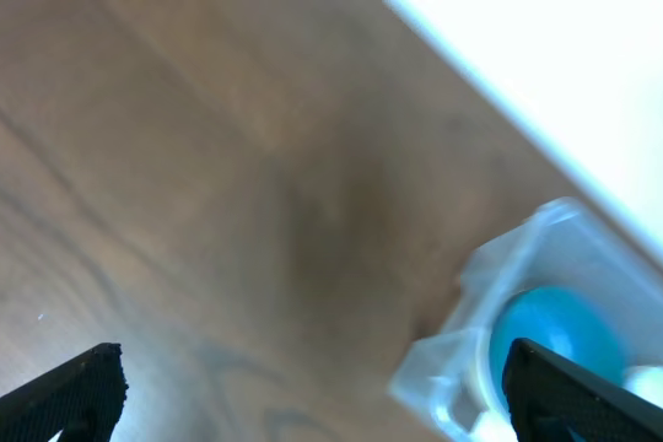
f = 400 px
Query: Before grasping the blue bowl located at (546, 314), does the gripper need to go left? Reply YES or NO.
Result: NO
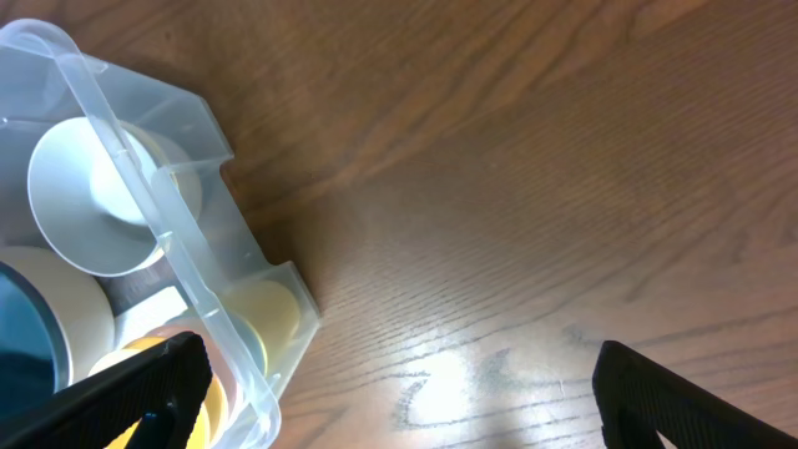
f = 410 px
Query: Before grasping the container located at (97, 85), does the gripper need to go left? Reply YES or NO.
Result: YES
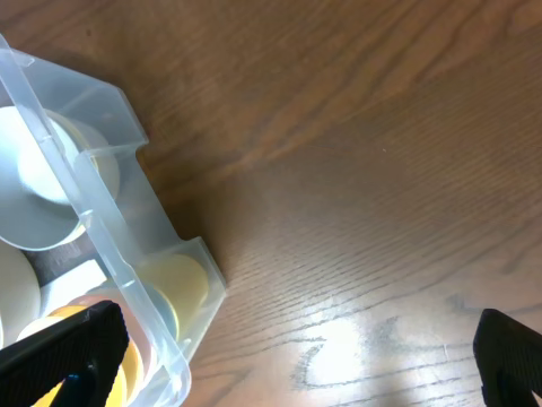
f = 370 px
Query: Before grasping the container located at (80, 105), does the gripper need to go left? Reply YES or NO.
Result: YES
